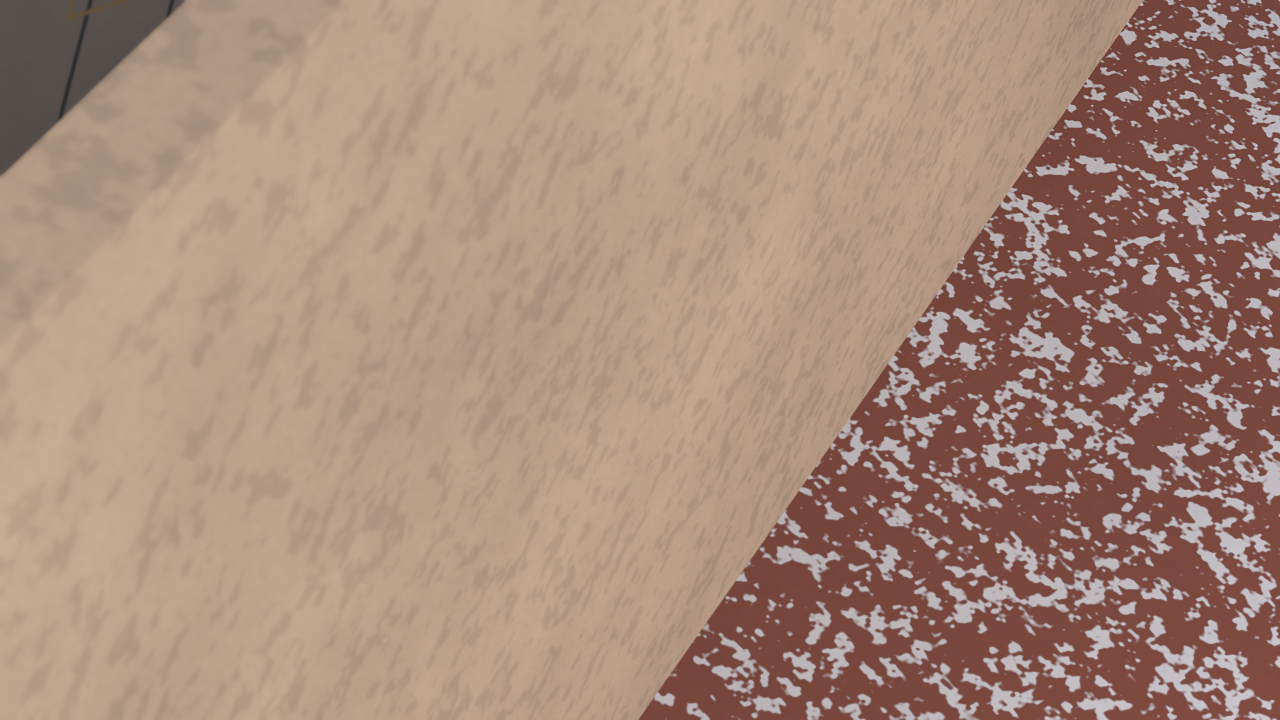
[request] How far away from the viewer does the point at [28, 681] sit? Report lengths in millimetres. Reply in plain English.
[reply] The camera's distance to the point at [28, 681] comes out to 295 millimeters.
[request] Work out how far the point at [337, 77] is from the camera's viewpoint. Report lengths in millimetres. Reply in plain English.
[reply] From the lens, the point at [337, 77] is about 299 millimeters away.
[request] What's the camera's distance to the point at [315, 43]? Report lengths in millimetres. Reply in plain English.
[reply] The depth at the point at [315, 43] is 291 millimeters.
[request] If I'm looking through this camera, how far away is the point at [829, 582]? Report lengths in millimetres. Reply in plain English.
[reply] The point at [829, 582] appears at a camera distance of 560 millimeters.
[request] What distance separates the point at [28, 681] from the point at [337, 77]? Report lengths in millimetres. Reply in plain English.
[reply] The direct distance between the point at [28, 681] and the point at [337, 77] works out to 54 millimeters.
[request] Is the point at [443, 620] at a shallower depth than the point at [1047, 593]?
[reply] Yes
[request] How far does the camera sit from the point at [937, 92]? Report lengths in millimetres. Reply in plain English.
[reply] The camera's distance to the point at [937, 92] comes out to 534 millimeters.
